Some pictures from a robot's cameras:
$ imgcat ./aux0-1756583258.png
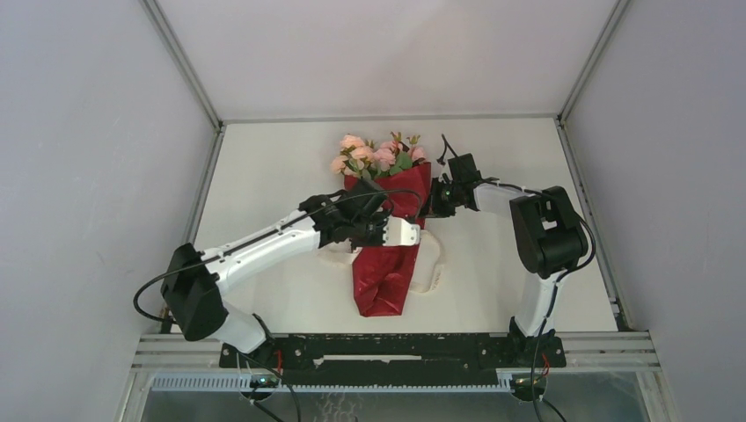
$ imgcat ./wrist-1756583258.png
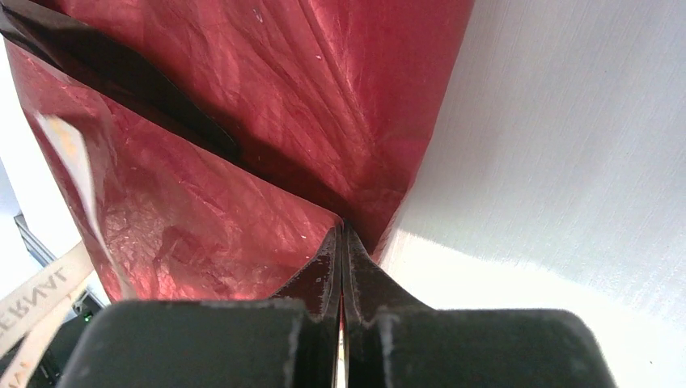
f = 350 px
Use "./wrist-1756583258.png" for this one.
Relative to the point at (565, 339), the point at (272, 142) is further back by 12 cm.
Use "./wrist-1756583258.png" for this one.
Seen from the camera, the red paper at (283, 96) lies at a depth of 14 cm.
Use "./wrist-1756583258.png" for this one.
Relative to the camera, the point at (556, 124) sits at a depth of 10 cm.
